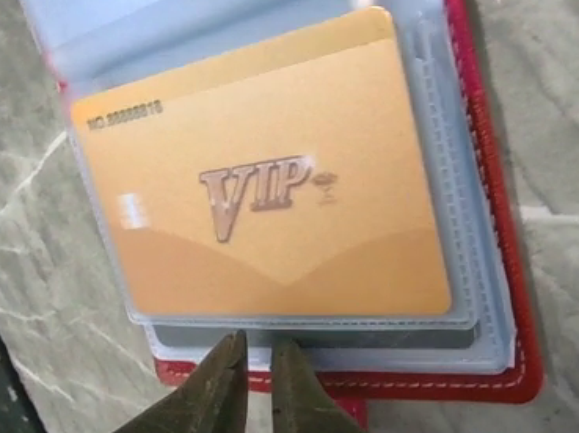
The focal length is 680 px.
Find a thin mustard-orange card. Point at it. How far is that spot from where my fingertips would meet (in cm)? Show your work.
Where the fingertips would meet: at (257, 350), depth ≈ 14.9 cm
Thin mustard-orange card: at (254, 157), depth ≈ 13.1 cm
Ahead = object depth - fingertip depth = 13.1 - 14.9 = -1.8 cm
Right of the fingertips ≈ 0.0 cm
Down from the fingertips ≈ -3.9 cm
Total distance = √(ahead² + right² + down²) = √((-1.8)² + 0.0² + (-3.9)²) = 4.3 cm
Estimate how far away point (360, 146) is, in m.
0.118
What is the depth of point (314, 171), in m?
0.125
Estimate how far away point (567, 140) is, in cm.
11.0
